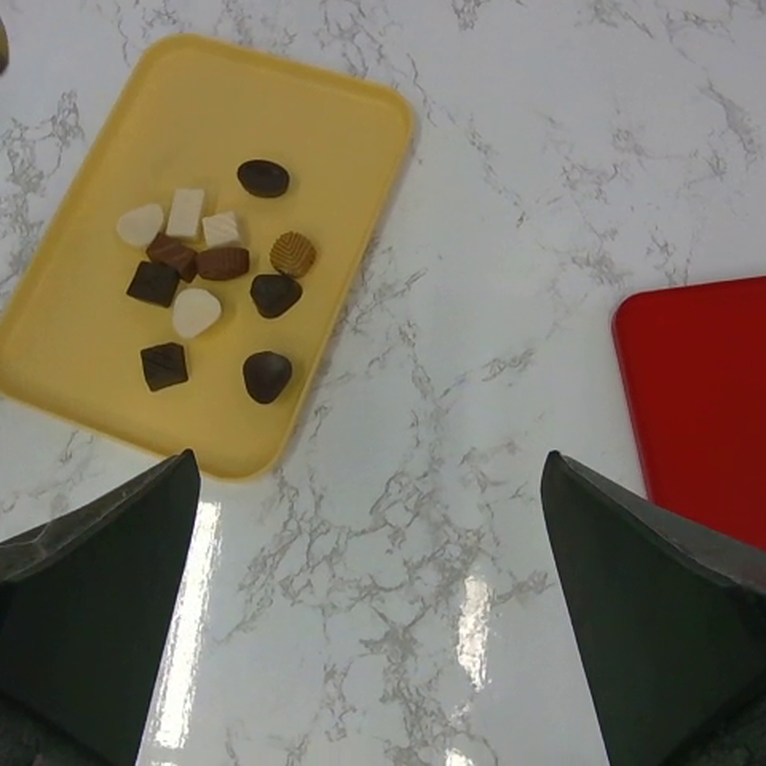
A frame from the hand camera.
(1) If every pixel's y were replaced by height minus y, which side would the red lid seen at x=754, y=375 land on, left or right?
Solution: right
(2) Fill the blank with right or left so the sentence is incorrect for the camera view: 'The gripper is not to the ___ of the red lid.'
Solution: left
